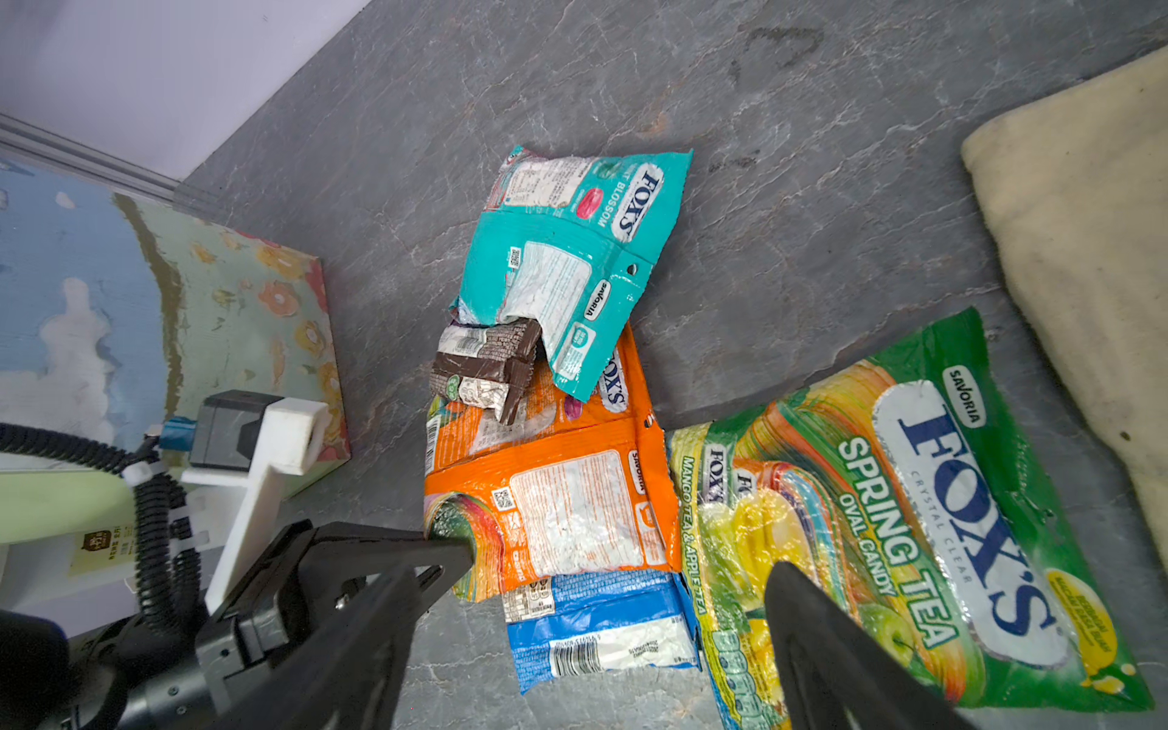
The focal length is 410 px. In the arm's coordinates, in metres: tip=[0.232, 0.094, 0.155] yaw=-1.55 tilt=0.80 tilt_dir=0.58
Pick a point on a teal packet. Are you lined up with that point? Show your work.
Teal packet: at (578, 219)
Spot straight below the gripper: (701, 506)
Error right in the image ≈ -0.052 m
Error up in the image ≈ 0.138 m
Image right, in the arm's axes = (cos(yaw), sin(yaw)) = (cos(-1.55), sin(-1.55)) = (0.021, -1.000)
Image up, in the arm's axes = (-sin(yaw), cos(yaw)) = (1.000, 0.021)
Move = error right × image right + error up × image up = -0.052 × (0.021, -1.000) + 0.138 × (1.000, 0.021) = (0.137, 0.055) m
New position = tip + move = (0.232, 0.094) + (0.137, 0.055) = (0.369, 0.149) m
Distance to move = √(0.137² + 0.055²) = 0.148 m
Lined up (within 0.02 m)? 0.148 ≥ 0.02, so no
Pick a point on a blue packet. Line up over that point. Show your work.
Blue packet: at (590, 622)
Spot straight below the gripper: (701, 506)
Error right in the image ≈ -0.067 m
Error up in the image ≈ -0.063 m
Image right, in the arm's axes = (cos(yaw), sin(yaw)) = (cos(-1.55), sin(-1.55)) = (0.021, -1.000)
Image up, in the arm's axes = (-sin(yaw), cos(yaw)) = (1.000, 0.021)
Move = error right × image right + error up × image up = -0.067 × (0.021, -1.000) + (-0.063) × (1.000, 0.021) = (-0.064, 0.066) m
New position = tip + move = (0.232, 0.094) + (-0.064, 0.066) = (0.168, 0.160) m
Distance to move = √((-0.064)² + 0.066²) = 0.092 m
Lined up before moving (within 0.02 m)? 0.092 ≥ 0.02, so no
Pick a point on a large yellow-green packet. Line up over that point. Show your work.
Large yellow-green packet: at (878, 480)
Spot straight below the gripper: (701, 506)
Error right in the image ≈ 0.069 m
Error up in the image ≈ 0.015 m
Image right, in the arm's axes = (cos(yaw), sin(yaw)) = (cos(-1.55), sin(-1.55)) = (0.021, -1.000)
Image up, in the arm's axes = (-sin(yaw), cos(yaw)) = (1.000, 0.021)
Move = error right × image right + error up × image up = 0.069 × (0.021, -1.000) + 0.015 × (1.000, 0.021) = (0.016, -0.069) m
New position = tip + move = (0.232, 0.094) + (0.016, -0.069) = (0.248, 0.025) m
Distance to move = √(0.016² + (-0.069)²) = 0.071 m
Lined up before moving (within 0.02 m)? 0.071 ≥ 0.02, so no
